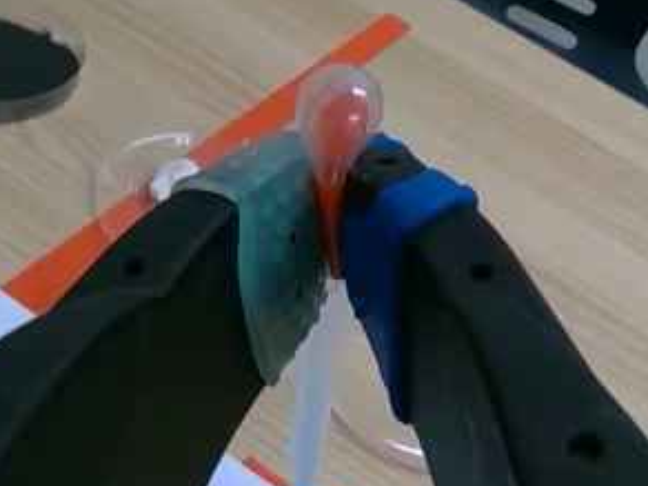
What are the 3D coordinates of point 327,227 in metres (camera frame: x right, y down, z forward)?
(0.001, -0.002, 0.120)

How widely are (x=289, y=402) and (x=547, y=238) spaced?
0.588ft

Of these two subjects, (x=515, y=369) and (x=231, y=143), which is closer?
(x=515, y=369)

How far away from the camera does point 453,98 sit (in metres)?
0.51

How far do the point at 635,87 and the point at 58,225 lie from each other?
912 mm

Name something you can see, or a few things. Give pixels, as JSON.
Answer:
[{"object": "dropper", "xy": [311, 400]}]

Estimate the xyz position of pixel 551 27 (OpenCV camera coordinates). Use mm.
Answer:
(318, -301, 1170)

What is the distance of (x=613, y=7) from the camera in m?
1.10

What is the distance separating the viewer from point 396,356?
0.357 ft

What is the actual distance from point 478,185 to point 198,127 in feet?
0.49

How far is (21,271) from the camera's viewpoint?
0.36 m

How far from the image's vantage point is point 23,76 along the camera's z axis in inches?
16.77

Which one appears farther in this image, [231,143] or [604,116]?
[604,116]

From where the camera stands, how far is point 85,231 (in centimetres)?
37.8

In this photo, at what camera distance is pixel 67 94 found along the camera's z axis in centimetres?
42.9

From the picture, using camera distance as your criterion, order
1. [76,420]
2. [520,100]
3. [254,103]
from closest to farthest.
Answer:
[76,420]
[254,103]
[520,100]

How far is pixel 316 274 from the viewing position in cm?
12.3
